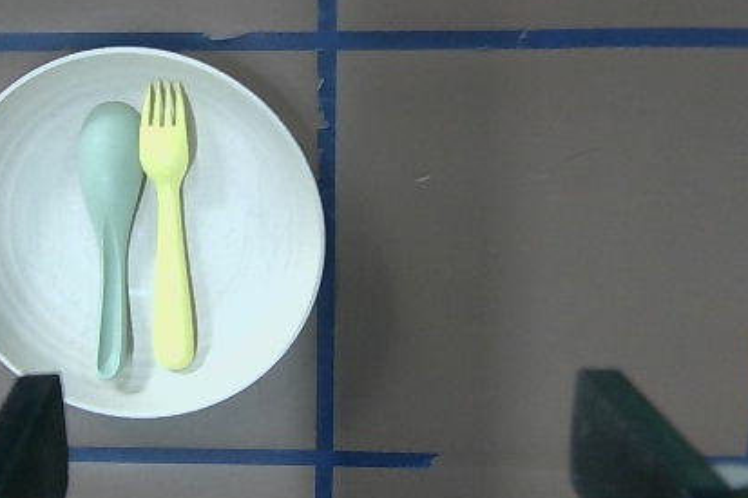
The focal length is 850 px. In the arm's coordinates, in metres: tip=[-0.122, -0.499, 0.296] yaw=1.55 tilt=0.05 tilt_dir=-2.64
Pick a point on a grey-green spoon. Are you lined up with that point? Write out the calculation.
Grey-green spoon: at (109, 160)
Where the gripper would land: (303, 174)
Gap right in the image ≈ -0.099 m
Gap up in the image ≈ 0.008 m
Image right, in the arm's axes = (cos(yaw), sin(yaw)) = (cos(1.55), sin(1.55)) = (0.021, 1.000)
Image up, in the arm's axes = (-sin(yaw), cos(yaw)) = (-1.000, 0.021)
Move = gap right × image right + gap up × image up = -0.099 × (0.021, 1.000) + 0.008 × (-1.000, 0.021) = (-0.010, -0.099) m
Goal = tip + move = (-0.122, -0.499) + (-0.010, -0.099) = (-0.132, -0.598) m
Distance to move = √((-0.010)² + (-0.099)²) = 0.100 m
Lined up (within 0.02 m)? 0.100 ≥ 0.02, so no
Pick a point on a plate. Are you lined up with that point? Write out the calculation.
Plate: at (20, 259)
Where the gripper would land: (303, 174)
Gap right in the image ≈ -0.154 m
Gap up in the image ≈ -0.048 m
Image right, in the arm's axes = (cos(yaw), sin(yaw)) = (cos(1.55), sin(1.55)) = (0.021, 1.000)
Image up, in the arm's axes = (-sin(yaw), cos(yaw)) = (-1.000, 0.021)
Move = gap right × image right + gap up × image up = -0.154 × (0.021, 1.000) + (-0.048) × (-1.000, 0.021) = (0.045, -0.155) m
Goal = tip + move = (-0.122, -0.499) + (0.045, -0.155) = (-0.077, -0.654) m
Distance to move = √(0.045² + (-0.155)²) = 0.161 m
Lined up (within 0.02 m)? 0.161 ≥ 0.02, so no
